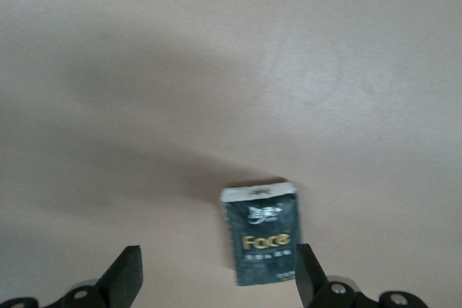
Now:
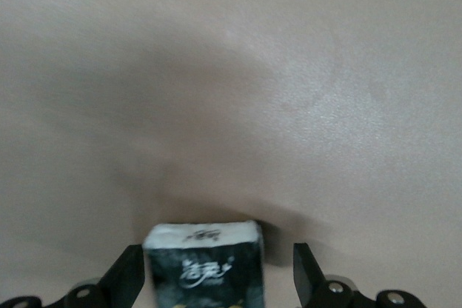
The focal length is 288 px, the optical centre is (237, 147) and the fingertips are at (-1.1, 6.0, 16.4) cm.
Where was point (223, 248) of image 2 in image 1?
[275, 198]
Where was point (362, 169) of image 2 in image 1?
[360, 141]
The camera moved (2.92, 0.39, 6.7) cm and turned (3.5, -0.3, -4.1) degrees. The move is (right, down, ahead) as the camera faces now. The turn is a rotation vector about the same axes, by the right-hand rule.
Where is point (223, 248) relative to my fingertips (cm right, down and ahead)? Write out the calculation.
Match in image 1: (275, 198)
Lens distortion: small
Without the rotation = (275, 198) rotated by (-3.5, 0.3, 4.1) degrees = (273, 219)
Disparity in x = 273 - 223 = 50 px
Pixels from centre = 273 - 237 = 36 px
Depth = (focal length * move right - pixels from centre * move ahead) / disparity = (288 * 2.92 - 36 * 6.7) / 50 = (840.96 - 241.2) / 50 = 599.76 / 50 = 12.0 cm
Right of the camera = (x - centre x) * depth / focal length = (223 - 237) * 12.0 / 288 = -0.6 cm
Down from the camera = (y - centre y) * depth / focal length = (248 - 147) * 12.0 / 288 = 4.2 cm
From the fingertips = (right, down, depth) - fingertips = (-0.6, 4.2, 12.0) - (-1.1, 6.0, 16.4) = (0.5, -1.8, -4.4) cm
Between the fingers? no
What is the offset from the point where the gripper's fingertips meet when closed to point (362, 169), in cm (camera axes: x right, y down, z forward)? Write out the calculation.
Match in image 1: (360, 141)
Lens distortion: small
Without the rotation = (360, 141) rotated by (-3.5, 0.3, 4.1) degrees = (361, 167)
Disparity in y = 167 - 169 = -2 px, too small to triangulate
Estimated depth ~ 14.4 cm
Right of the camera = (x - centre x) * depth / focal length = (362 - 237) * 14.4 / 288 = 6.2 cm
Down from the camera = (y - centre y) * depth / focal length = (169 - 147) * 14.4 / 288 = 1.1 cm
From the fingertips = (right, down, depth) - fingertips = (6.2, 1.1, 14.4) - (-1.1, 6.0, 16.4) = (7.3, -4.9, -2.0) cm
Between the fingers? no
